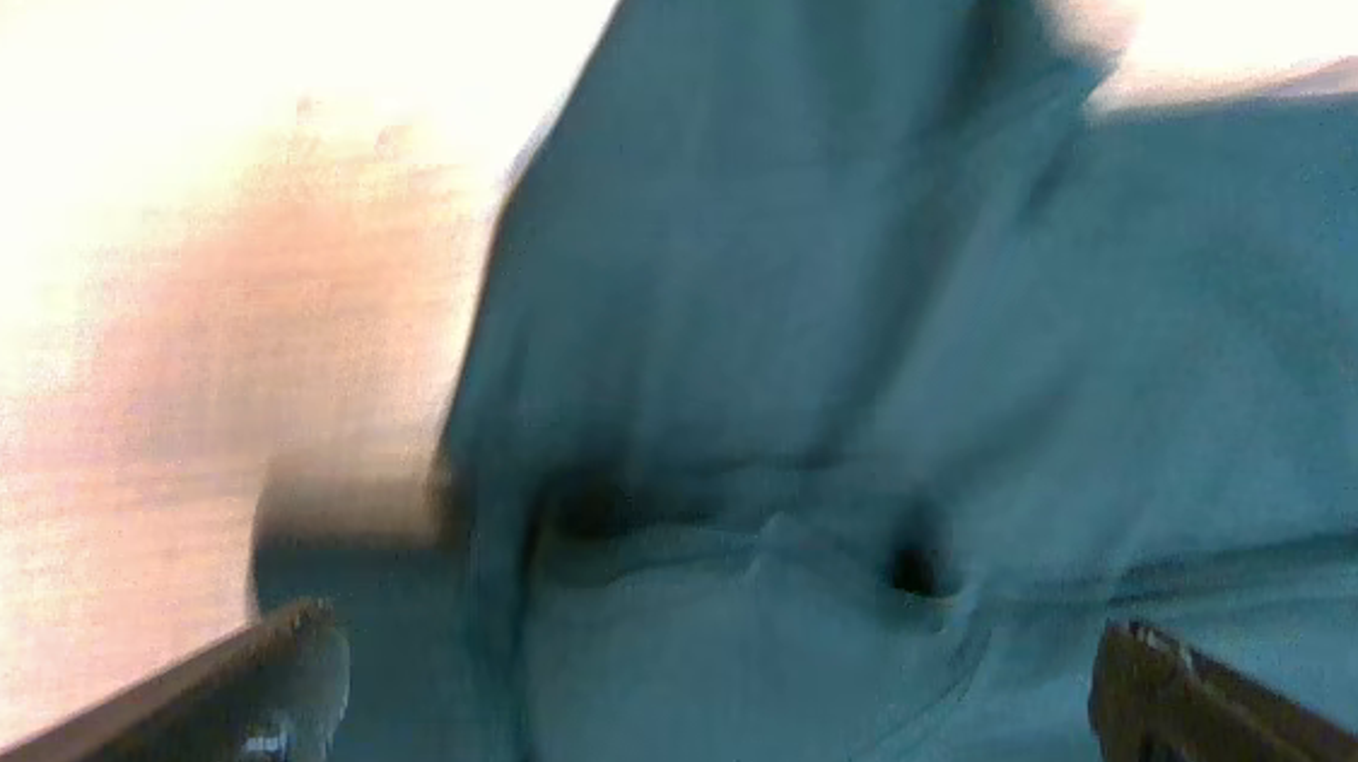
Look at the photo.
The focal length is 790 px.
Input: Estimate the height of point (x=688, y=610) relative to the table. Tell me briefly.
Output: Point (x=688, y=610) is 0 centimetres above the table.
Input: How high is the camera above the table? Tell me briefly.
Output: The lens's height over the table is 24 centimetres.
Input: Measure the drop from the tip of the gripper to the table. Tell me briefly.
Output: The fingertips are 15 centimetres off the table.
